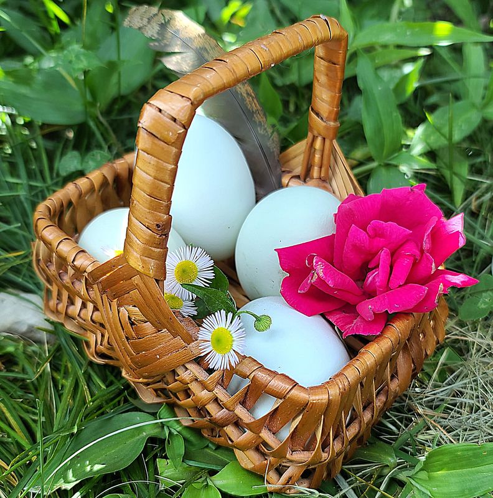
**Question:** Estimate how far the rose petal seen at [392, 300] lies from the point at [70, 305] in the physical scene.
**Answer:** 13.3 cm.

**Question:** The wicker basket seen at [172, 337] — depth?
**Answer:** 32.2 cm.

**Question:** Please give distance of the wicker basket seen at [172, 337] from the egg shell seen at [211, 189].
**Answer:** 8.0 cm.

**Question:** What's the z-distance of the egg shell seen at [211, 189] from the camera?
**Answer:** 37.8 cm.

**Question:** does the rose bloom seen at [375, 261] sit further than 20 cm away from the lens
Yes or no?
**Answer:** Yes.

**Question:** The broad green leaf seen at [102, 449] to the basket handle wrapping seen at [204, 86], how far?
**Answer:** 14.8 cm.

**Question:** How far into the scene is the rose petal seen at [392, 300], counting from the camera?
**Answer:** 33.0 cm.

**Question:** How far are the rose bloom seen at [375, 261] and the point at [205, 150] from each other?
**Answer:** 8.9 cm.

